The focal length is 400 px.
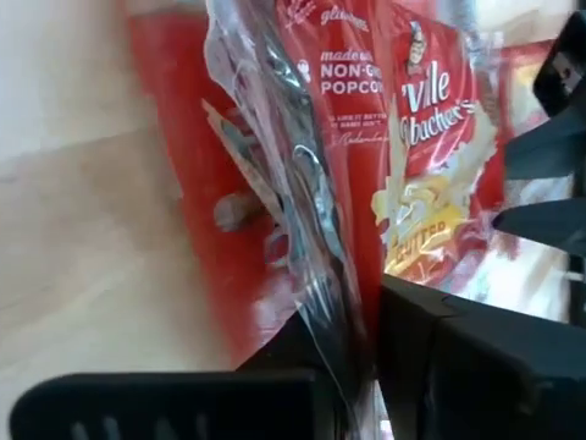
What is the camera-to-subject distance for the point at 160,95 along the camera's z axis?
0.318 ft

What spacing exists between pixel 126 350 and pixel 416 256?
0.295ft

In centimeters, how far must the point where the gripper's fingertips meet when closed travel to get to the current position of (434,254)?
4.3

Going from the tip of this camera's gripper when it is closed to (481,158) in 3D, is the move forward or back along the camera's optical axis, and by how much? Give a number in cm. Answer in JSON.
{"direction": "forward", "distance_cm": 4.2}

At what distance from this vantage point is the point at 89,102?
0.091m

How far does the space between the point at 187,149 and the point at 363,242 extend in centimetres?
5.0

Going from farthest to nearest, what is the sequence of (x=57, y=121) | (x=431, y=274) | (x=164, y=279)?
(x=431, y=274) > (x=164, y=279) > (x=57, y=121)

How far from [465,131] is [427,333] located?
4.07 inches

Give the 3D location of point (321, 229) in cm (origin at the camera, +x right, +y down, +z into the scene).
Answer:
(0.6, 0.2, 8.6)

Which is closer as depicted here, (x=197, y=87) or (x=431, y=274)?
(x=197, y=87)

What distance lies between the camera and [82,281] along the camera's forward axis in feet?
0.307

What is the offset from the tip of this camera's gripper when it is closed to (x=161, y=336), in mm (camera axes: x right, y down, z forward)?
(-53, 12, 1)

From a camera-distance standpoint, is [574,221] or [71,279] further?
[574,221]

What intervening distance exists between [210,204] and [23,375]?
5.6cm

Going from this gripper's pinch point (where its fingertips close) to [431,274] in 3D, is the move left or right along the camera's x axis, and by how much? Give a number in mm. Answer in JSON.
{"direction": "right", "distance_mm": 32}

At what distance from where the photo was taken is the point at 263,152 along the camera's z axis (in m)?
0.098

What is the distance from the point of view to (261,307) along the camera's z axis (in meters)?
0.120

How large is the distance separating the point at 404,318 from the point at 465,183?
0.090m

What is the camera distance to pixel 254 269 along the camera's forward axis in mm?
117

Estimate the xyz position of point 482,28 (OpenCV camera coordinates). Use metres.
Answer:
(0.123, -0.123, 0.247)

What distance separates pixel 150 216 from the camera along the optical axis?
104 mm

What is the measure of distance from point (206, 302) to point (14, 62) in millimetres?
73

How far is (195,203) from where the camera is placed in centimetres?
10.6

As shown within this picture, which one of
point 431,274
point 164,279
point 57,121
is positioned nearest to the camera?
point 57,121

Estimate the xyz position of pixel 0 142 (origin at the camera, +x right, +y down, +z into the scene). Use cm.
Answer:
(-5.7, -1.5, 8.0)

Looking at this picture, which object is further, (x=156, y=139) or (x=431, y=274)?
(x=431, y=274)

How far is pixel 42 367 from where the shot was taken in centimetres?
8.9
